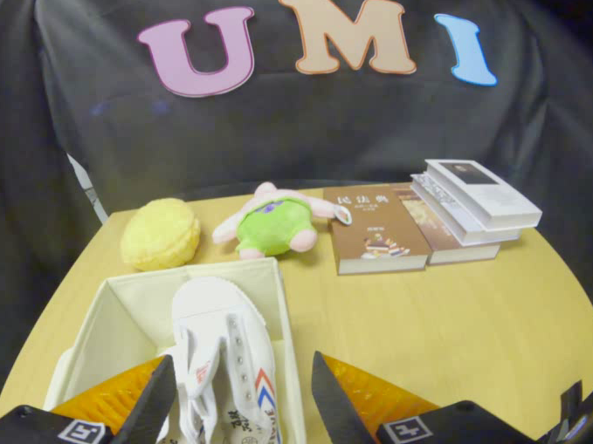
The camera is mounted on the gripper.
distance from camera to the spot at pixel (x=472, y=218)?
approx. 500 millimetres
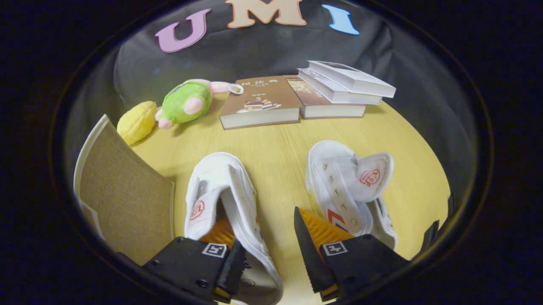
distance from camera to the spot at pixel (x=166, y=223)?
approx. 137 millimetres
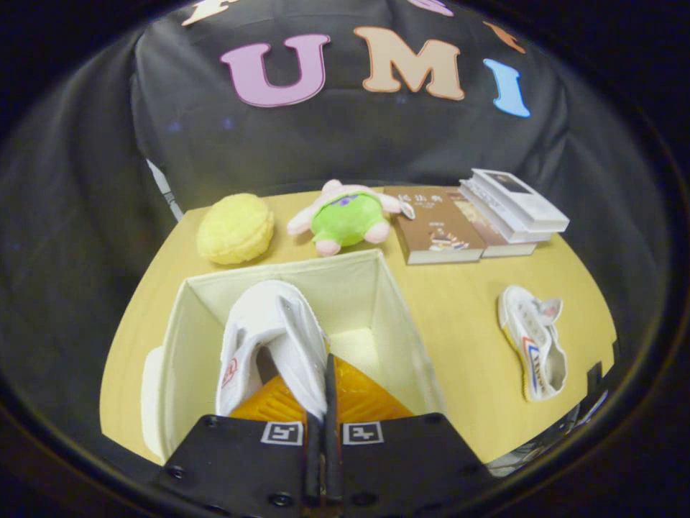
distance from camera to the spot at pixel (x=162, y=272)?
approx. 457 millimetres
